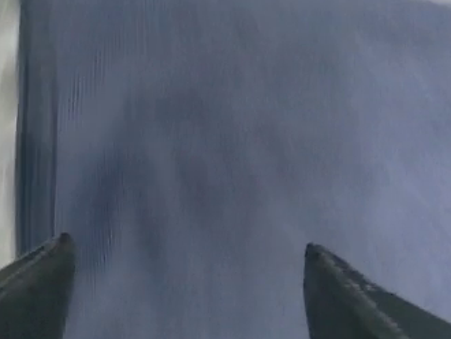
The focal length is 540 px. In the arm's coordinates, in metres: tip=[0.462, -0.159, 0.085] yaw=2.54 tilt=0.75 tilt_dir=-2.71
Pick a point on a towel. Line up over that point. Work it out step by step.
Towel: pixel (293, 172)
Spot straight below the gripper: (126, 198)
Gap right in the image: about 0.073 m
Gap up in the image: about 0.004 m
Image right, in the arm's axes = (cos(yaw), sin(yaw)) = (cos(2.54), sin(2.54)) = (-0.824, 0.566)
Image up, in the arm's axes = (-sin(yaw), cos(yaw)) = (-0.566, -0.824)
Move = gap right * image right + gap up * image up = 0.073 * (-0.824, 0.566) + 0.004 * (-0.566, -0.824) = (-0.062, 0.038) m
New position = tip + move = (0.462, -0.159) + (-0.062, 0.038) = (0.400, -0.121) m
Length of the move = sqrt((-0.062)^2 + 0.038^2) = 0.073 m
Already lined up (within 0.02 m)? 0.073 >= 0.02, so no
